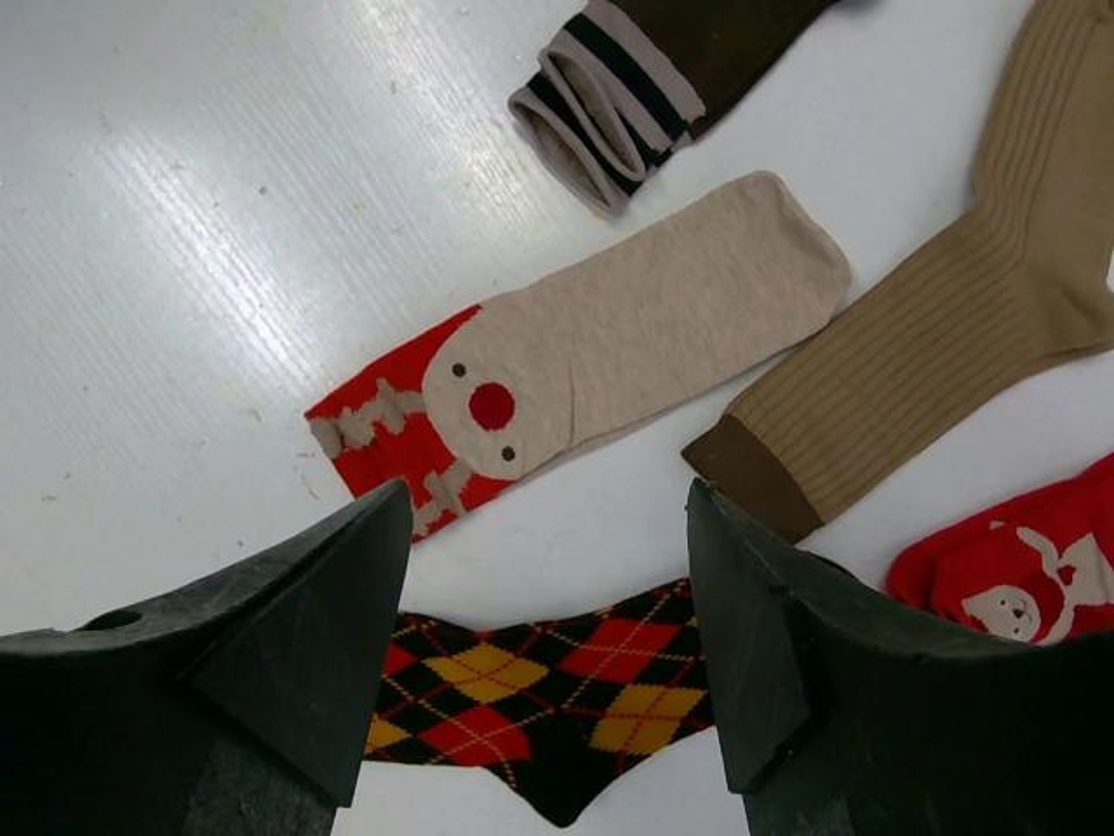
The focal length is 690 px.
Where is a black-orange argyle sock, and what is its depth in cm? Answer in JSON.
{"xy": [559, 706], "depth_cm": 33.0}
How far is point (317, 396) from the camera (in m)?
0.323
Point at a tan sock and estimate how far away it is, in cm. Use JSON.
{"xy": [554, 364], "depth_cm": 31.3}
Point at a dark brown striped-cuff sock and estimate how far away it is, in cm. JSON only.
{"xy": [639, 74], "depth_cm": 30.1}
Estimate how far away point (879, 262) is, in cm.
32.2
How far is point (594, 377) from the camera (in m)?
0.315
